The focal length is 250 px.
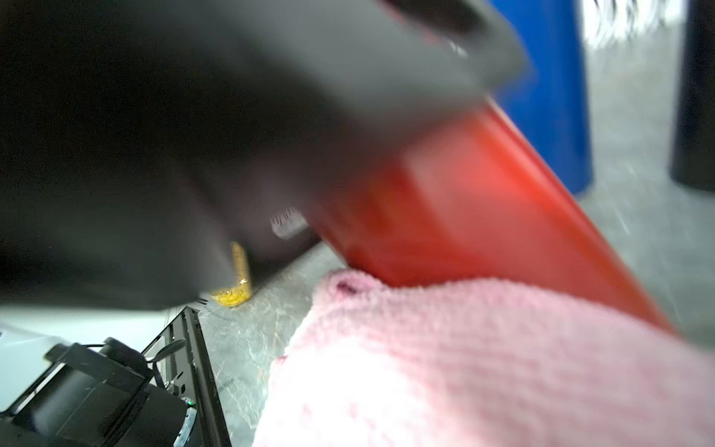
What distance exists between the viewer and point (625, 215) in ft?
0.665

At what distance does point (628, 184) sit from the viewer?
8.61 inches

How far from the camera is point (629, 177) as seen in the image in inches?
8.79

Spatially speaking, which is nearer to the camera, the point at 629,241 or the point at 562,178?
the point at 629,241

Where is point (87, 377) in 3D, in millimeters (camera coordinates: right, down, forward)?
(-238, 131, 226)

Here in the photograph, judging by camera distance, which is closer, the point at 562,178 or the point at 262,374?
the point at 562,178

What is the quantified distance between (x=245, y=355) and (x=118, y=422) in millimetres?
128

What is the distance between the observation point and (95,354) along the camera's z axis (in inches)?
9.22

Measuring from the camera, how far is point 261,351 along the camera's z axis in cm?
32.8

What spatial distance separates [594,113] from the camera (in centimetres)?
30.4

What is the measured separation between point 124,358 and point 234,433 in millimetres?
134

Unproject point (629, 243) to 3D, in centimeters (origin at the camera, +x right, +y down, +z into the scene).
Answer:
(21.1, 1.4, 18.8)

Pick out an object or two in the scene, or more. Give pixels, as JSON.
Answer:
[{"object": "pink cloth", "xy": [464, 367]}, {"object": "red thermos", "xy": [483, 193]}]

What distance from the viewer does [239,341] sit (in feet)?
1.209

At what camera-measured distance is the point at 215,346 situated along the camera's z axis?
0.396m

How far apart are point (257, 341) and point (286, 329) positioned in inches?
2.06

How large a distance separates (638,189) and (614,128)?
0.325 ft

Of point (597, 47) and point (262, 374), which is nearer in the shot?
point (262, 374)
